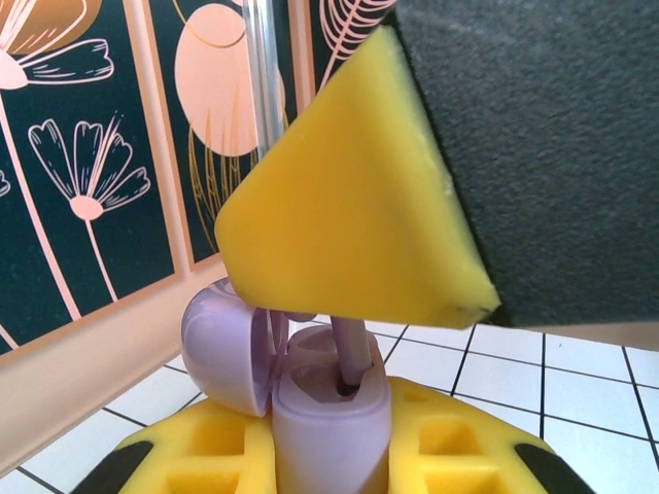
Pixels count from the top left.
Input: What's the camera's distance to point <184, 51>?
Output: 24.7 in.
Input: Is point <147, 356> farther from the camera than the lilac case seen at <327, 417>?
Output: Yes.
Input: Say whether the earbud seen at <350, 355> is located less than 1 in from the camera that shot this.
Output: No.
